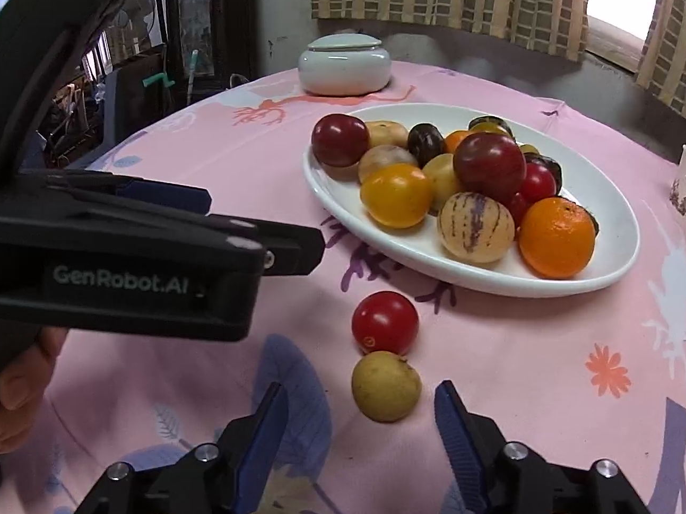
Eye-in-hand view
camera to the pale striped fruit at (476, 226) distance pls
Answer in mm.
146 mm.
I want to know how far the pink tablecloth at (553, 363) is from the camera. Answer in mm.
145 mm.
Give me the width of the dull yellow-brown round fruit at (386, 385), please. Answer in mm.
29 mm.
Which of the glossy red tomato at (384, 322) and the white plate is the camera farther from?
The white plate.
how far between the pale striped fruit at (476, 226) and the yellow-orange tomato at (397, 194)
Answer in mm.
48 mm.
